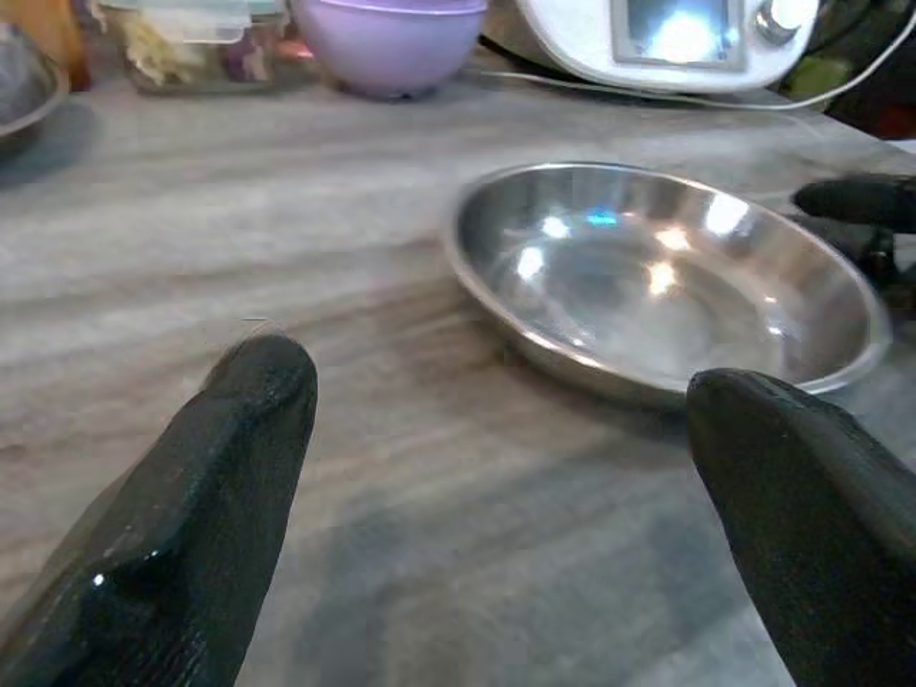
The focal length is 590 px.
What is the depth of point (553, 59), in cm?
44.7
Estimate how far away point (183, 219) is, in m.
0.25
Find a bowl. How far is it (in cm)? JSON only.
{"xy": [634, 279], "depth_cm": 24.7}
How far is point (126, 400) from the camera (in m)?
0.17
